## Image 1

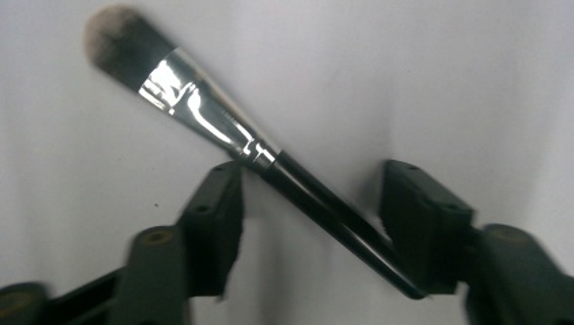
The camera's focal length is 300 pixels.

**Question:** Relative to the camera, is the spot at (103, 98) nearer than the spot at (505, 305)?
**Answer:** No.

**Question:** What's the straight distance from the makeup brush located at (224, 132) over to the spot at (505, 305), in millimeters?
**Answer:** Around 83 millimetres.

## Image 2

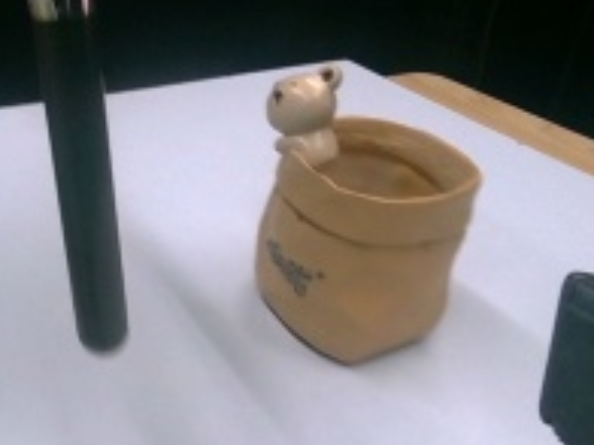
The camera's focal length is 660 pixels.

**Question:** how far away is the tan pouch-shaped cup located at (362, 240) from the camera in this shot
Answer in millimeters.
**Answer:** Around 246 millimetres.

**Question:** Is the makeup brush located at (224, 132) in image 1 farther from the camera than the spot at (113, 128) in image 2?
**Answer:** No.

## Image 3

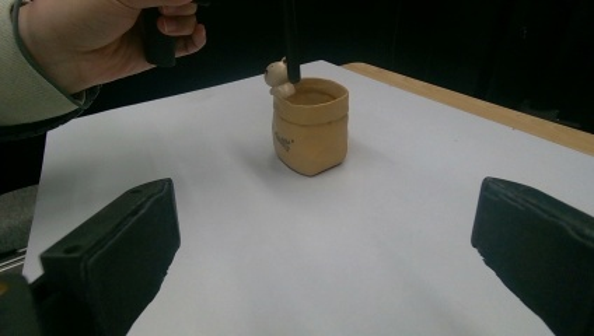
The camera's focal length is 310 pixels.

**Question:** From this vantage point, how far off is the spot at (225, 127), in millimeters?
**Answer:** Around 411 millimetres.

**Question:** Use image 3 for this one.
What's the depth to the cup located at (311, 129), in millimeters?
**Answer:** Around 281 millimetres.

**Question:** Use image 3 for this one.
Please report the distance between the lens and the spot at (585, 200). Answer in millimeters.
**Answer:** Around 260 millimetres.

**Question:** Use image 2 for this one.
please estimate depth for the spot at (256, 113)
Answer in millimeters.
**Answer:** Around 505 millimetres.

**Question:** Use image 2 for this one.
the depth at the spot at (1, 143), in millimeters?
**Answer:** Around 414 millimetres.

